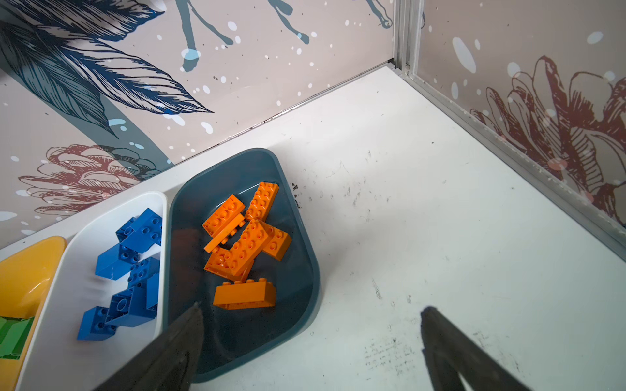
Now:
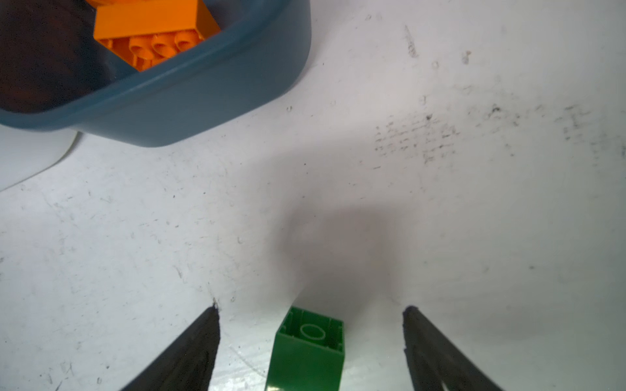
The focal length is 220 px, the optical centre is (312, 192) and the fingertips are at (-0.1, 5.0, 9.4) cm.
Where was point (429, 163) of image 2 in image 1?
[400, 375]
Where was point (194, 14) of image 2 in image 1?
[264, 294]
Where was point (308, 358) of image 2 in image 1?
out of view
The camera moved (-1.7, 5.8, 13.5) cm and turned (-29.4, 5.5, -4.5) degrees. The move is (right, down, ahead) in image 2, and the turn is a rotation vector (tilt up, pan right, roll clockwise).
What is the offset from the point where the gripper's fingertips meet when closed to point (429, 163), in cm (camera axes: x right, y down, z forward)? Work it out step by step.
Match in image 1: (400, 375)
Lens distortion: small
Corrected for the turn = (400, 375) rotated by (29.4, -5.5, 4.5) degrees = (353, 234)
Parallax in x = 353 - 429 = -76 px
Pixels from centre = 353 - 312 = 41 px
Depth = (focal length · move right - pixels from centre · move ahead) / parallax = (220 · (-1.7) - 41 · 13.5) / (-76) = (-374 - 553.5) / (-76) = -927.5 / (-76) = 12.2 cm
Right of the camera = (x - centre x) · depth / focal length = (429 - 312) · 12.2 / 220 = 6.5 cm
Down from the camera = (y - centre y) · depth / focal length = (163 - 192) · 12.2 / 220 = -1.6 cm
Offset = (right, down, depth) - fingertips = (6.5, -1.6, 12.2) - (-0.1, 5.0, 9.4) = (6.6, -6.6, 2.8) cm
Between the fingers? no
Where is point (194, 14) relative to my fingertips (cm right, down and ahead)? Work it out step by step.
Match in image 1: (264, 294)
Lens distortion: small, but non-square pixels can throw off triangulation
Estimated depth ≈ 11.7 cm
Right of the camera ≈ -6.3 cm
Down from the camera ≈ -8.9 cm
Offset = (right, down, depth) - fingertips = (-6.3, -8.9, 11.7) - (-0.1, 5.0, 9.4) = (-6.2, -13.9, 2.3) cm
Between the fingers? no
